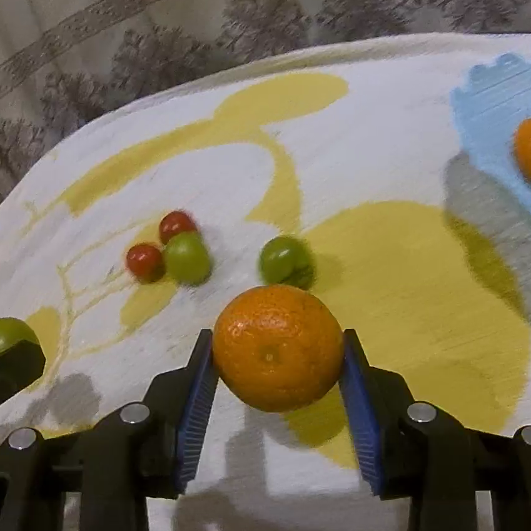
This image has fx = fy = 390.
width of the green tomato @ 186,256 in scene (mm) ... 27
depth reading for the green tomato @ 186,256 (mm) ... 221
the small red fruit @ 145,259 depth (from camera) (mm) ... 238
